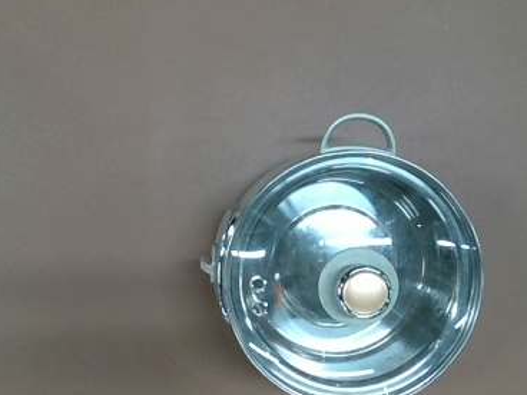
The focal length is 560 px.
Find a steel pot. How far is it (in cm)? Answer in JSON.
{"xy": [341, 265], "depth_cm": 47.8}
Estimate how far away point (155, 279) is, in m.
0.639
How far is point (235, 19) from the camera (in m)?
0.623
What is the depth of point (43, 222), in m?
0.634
